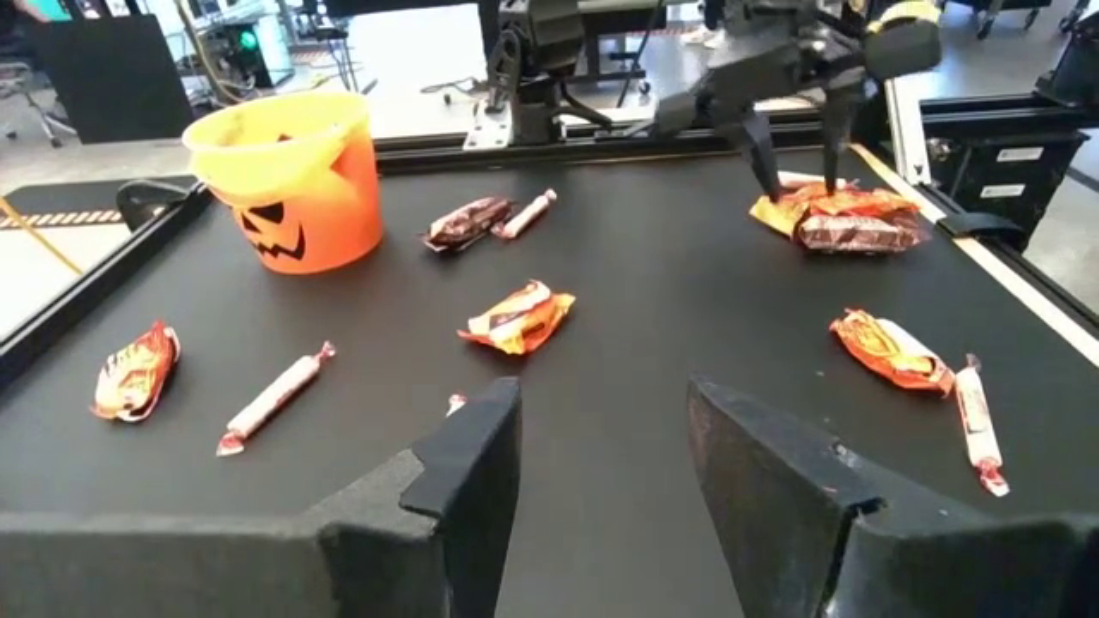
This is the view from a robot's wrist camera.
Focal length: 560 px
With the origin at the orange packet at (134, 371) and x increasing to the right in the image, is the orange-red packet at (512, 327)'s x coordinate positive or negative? Positive
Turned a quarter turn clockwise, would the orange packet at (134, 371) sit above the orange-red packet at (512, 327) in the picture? Yes
